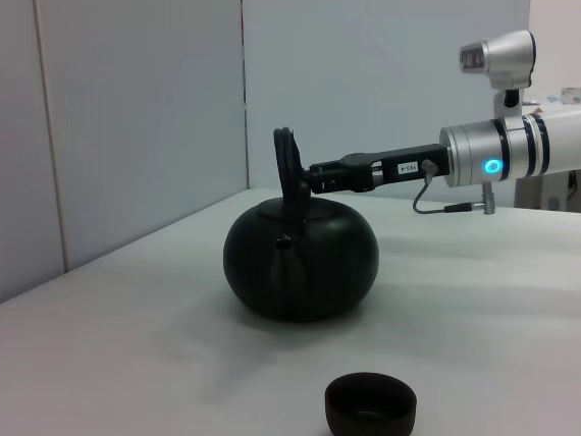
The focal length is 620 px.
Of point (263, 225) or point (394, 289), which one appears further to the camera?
point (394, 289)

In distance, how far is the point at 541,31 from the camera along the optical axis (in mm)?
2275

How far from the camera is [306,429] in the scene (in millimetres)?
374

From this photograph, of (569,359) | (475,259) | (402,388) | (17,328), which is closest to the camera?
(402,388)

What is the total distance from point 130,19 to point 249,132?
1.013 ft

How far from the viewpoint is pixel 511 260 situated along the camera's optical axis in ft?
2.13

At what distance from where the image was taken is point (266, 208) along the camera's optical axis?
51.6 centimetres

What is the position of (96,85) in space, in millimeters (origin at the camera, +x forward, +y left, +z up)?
(653, 205, 141)

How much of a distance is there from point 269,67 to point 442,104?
25.9 centimetres

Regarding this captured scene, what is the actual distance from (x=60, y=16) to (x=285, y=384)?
42.0 cm

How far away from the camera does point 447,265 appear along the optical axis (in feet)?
2.10

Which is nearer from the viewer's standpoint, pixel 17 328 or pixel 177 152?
pixel 17 328

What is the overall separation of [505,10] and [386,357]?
0.53 metres

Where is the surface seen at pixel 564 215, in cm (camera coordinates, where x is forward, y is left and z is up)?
(80.3, -34.5, 0.3)

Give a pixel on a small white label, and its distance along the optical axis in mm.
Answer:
[405,169], 525 mm

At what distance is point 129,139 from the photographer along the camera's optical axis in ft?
2.33

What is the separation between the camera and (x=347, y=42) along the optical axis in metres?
0.87

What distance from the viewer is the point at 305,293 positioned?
482 mm
